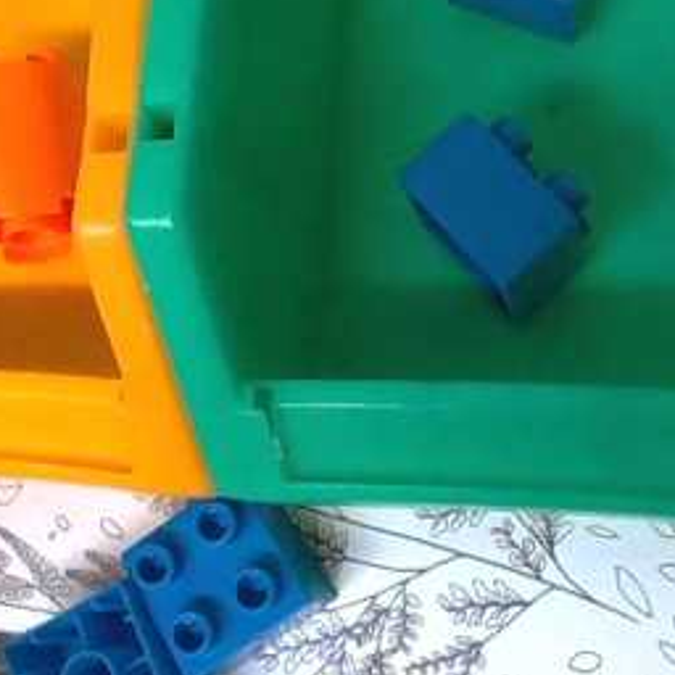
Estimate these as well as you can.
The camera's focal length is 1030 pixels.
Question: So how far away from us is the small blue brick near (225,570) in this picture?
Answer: 21.2 cm

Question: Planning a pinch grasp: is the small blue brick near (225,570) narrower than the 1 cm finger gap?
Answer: no

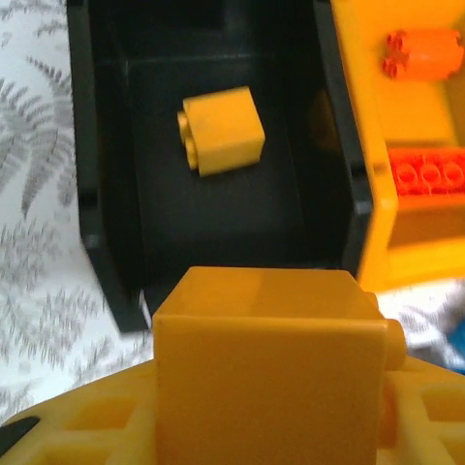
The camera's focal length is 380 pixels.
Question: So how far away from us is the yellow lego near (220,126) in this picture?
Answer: 20.5 cm

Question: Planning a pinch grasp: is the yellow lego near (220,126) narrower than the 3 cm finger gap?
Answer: no

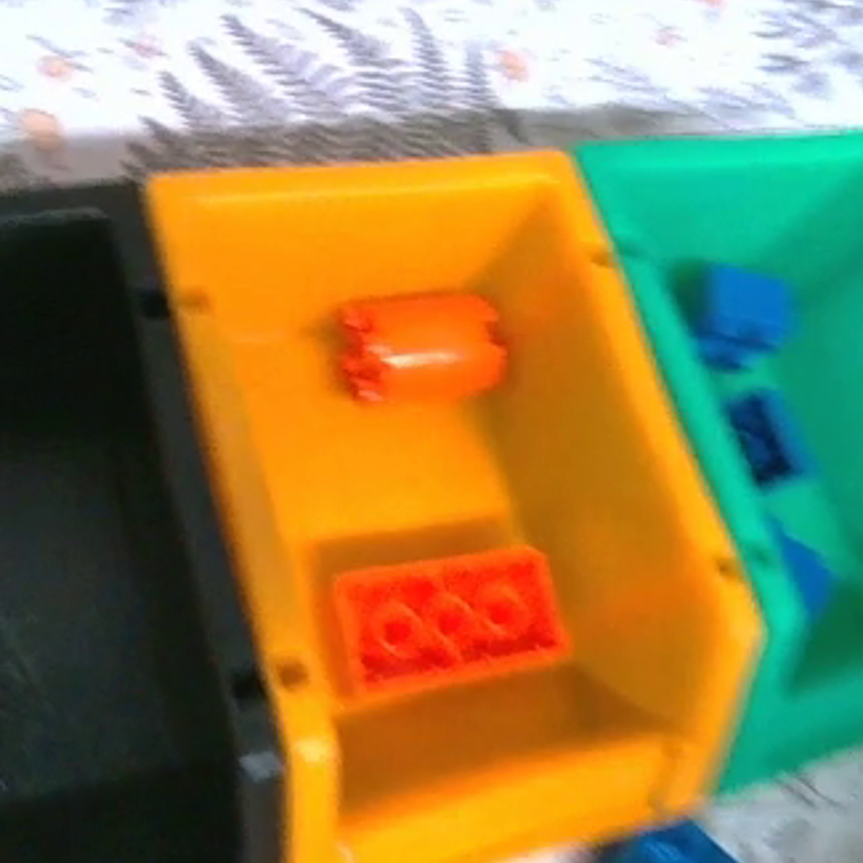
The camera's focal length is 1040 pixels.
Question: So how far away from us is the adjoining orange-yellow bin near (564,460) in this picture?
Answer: 29.8 cm

